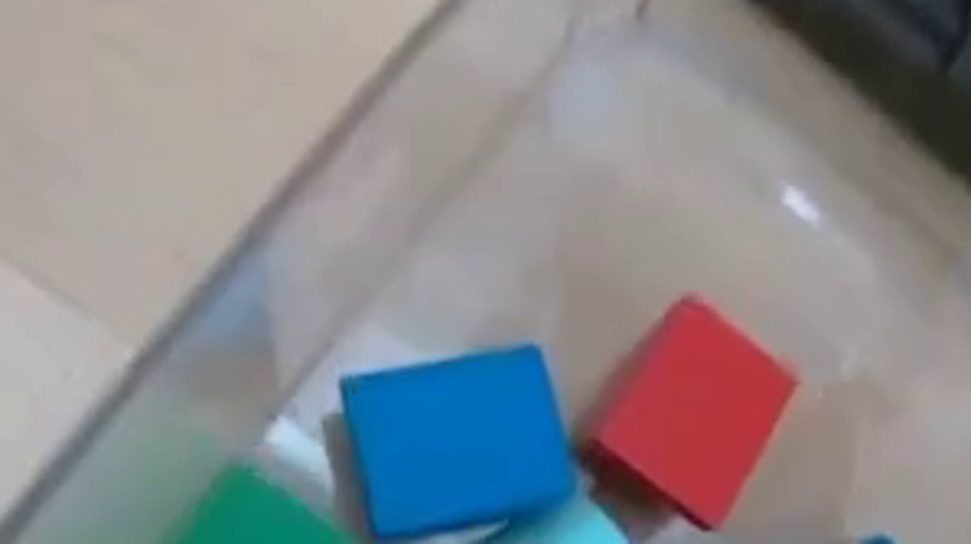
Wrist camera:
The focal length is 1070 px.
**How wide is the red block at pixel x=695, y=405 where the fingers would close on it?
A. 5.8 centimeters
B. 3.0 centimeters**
B

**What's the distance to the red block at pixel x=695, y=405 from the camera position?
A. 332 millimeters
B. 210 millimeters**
B

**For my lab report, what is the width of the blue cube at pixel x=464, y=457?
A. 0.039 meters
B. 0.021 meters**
A

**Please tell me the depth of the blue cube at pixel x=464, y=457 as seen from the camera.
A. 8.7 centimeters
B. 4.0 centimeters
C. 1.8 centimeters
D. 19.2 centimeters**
D

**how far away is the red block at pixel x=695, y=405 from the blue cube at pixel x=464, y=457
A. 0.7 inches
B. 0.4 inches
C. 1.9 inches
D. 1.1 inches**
C

